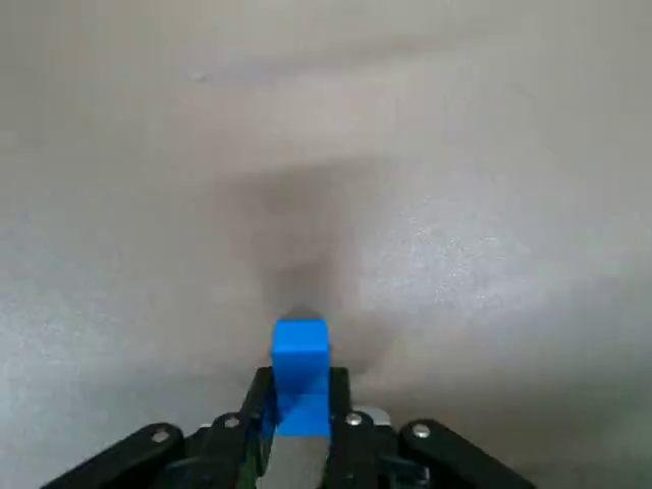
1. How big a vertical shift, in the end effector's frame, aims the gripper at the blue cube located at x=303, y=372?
1.2 cm up
